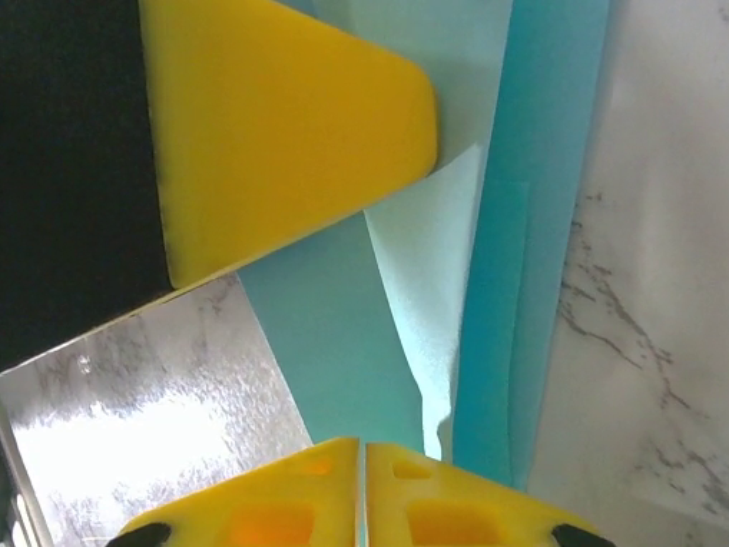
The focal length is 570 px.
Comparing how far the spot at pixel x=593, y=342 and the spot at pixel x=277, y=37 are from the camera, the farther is the spot at pixel x=593, y=342.
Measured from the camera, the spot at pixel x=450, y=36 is 0.09 meters away.
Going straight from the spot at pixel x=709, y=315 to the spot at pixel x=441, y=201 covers 0.04 meters.
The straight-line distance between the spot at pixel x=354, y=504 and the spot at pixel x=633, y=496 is 0.04 meters.
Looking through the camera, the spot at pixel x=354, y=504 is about 0.07 meters away.
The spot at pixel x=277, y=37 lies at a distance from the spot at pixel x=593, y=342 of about 0.06 meters.
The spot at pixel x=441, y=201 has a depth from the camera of 0.09 meters.
